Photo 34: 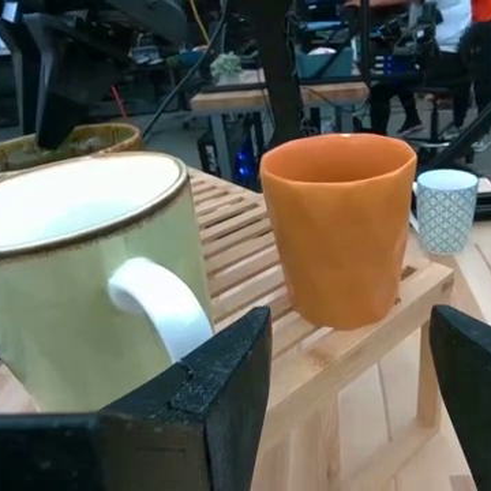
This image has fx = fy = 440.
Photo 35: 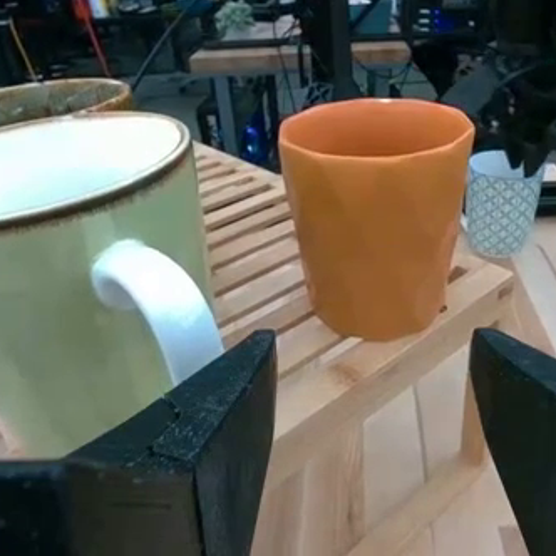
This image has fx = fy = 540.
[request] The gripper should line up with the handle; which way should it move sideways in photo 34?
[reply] Left.
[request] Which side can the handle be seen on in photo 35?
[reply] Left.
